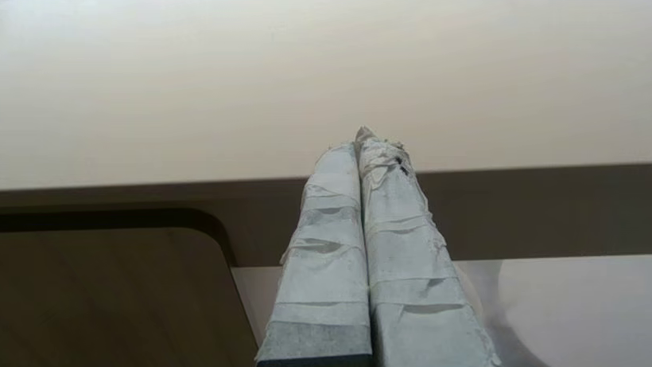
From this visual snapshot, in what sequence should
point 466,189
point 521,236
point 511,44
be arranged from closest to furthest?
point 466,189, point 521,236, point 511,44

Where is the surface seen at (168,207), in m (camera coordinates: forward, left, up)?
(0.298, 0.093, -0.014)

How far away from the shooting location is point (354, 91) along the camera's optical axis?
0.323 metres

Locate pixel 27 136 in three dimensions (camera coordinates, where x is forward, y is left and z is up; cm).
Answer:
(30.9, 18.4, 2.9)

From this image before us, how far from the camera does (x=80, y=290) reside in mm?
358

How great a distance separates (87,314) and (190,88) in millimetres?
192

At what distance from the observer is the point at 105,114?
320 mm

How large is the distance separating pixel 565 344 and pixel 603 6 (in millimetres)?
423

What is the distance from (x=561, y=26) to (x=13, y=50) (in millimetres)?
407

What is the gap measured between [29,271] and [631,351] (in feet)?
2.130

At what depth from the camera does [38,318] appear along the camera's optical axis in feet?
1.270

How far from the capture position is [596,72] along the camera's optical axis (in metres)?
0.324

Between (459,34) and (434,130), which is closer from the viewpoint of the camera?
(434,130)

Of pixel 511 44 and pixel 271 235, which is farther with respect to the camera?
pixel 511 44

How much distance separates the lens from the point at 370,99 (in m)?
0.317

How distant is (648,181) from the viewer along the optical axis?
11.14 inches

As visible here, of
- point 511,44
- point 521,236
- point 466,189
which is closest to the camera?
point 466,189

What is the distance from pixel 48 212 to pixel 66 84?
94 millimetres

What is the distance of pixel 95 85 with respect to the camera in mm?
344

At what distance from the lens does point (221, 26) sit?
1.275 feet

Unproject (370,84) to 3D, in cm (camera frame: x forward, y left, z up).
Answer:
(32.7, -2.8, 6.3)

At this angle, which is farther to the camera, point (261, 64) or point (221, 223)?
point (261, 64)

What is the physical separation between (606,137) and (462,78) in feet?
0.296
